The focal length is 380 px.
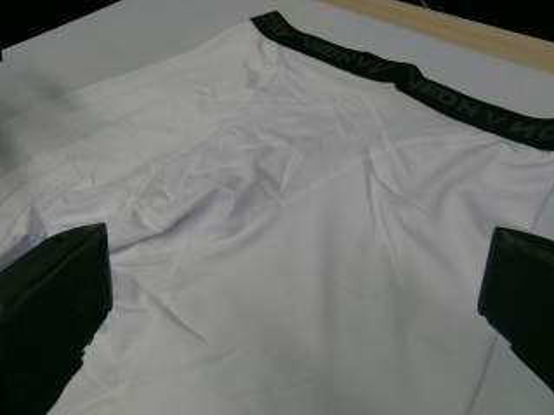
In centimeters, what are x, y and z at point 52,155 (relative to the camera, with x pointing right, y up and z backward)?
(-19.5, 4.5, -31.6)

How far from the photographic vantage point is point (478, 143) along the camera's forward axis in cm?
28.5

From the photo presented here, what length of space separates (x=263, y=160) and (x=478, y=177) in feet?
0.493

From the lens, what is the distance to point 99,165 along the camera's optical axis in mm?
301

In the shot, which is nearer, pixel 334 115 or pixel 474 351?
pixel 474 351

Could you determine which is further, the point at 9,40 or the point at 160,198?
the point at 9,40

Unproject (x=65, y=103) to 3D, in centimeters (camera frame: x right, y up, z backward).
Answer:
(-21.3, 10.5, -36.6)

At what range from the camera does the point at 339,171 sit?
0.276 metres

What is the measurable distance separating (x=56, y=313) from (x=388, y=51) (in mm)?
393

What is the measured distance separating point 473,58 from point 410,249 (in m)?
0.236

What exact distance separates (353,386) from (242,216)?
0.123 meters

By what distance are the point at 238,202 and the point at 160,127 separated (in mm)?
119

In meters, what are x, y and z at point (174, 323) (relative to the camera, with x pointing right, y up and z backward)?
(-0.058, -0.066, -0.212)

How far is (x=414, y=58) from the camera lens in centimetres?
37.0

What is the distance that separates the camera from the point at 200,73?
379mm

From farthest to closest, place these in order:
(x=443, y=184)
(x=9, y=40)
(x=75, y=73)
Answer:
(x=9, y=40), (x=75, y=73), (x=443, y=184)

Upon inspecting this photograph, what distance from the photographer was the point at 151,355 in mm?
202

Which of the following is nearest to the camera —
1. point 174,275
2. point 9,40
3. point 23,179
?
point 174,275

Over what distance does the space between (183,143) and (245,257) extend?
12.6cm

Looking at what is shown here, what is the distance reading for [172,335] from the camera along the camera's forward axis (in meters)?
0.207

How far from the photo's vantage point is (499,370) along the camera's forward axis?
18.7cm

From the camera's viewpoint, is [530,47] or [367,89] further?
[530,47]

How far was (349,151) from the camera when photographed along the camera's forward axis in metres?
0.288
